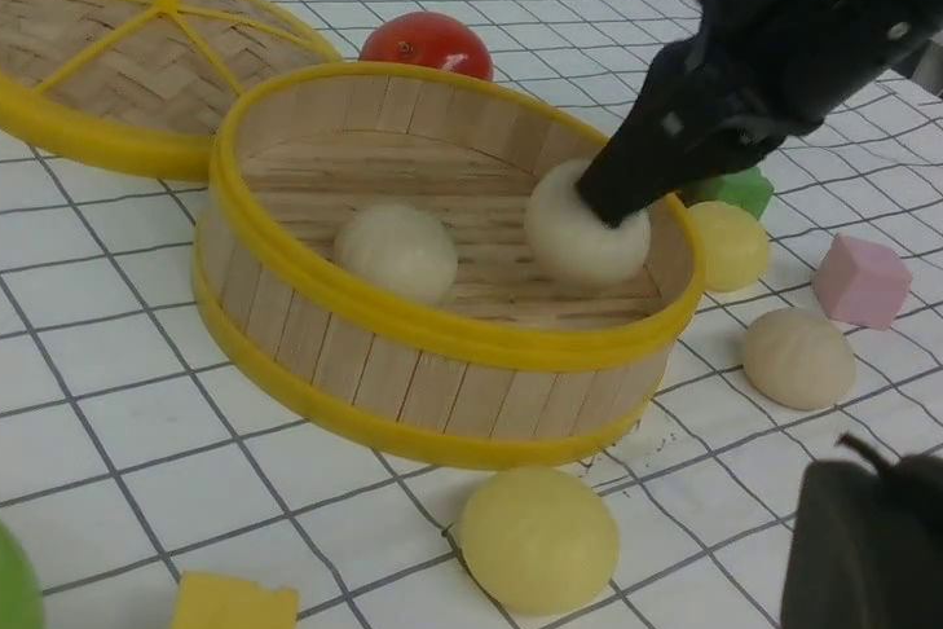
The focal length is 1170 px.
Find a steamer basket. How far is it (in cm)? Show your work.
Position in the image: (498, 379)
Opposite edges: (210, 191), (671, 345)
Size in the image = √((671 − 210)² + (345 − 191)²) = 486 px
True size ≈ 19.5 cm
Distance from the camera = focal length × true size / size in the image = 1170 × 19.5 / 486 = 46.9 cm
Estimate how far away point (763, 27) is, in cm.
41.6
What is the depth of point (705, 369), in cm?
57.4
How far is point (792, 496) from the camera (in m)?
0.507
